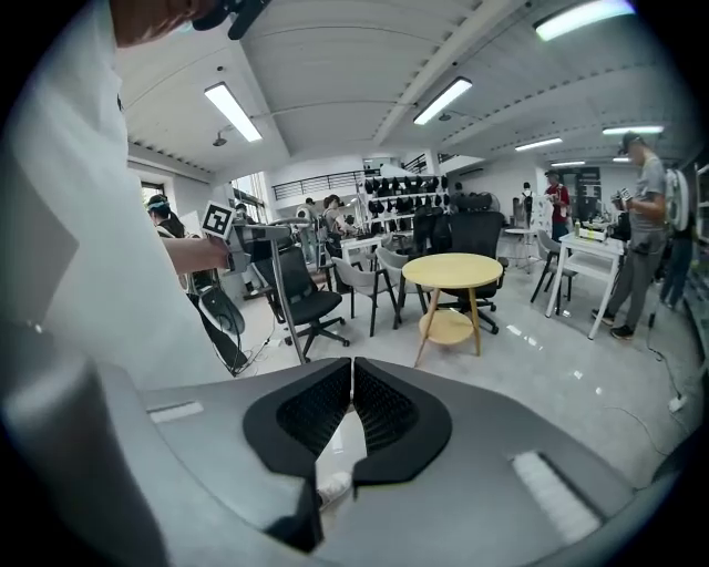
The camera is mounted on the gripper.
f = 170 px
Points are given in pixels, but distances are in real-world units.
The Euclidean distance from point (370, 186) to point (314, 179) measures 6.01 m.
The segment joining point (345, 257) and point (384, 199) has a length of 1.65 m.
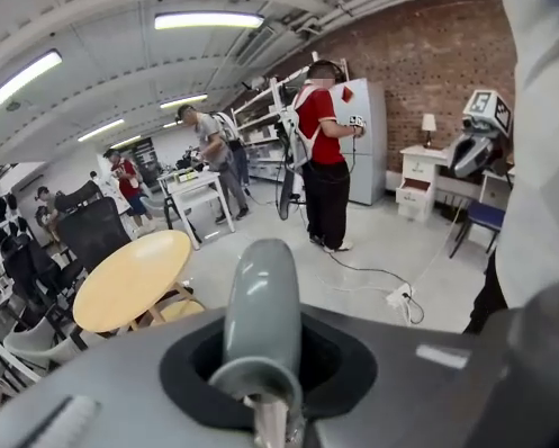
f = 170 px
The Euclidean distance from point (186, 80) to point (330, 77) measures 3.59 m.
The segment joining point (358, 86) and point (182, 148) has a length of 5.50 m.
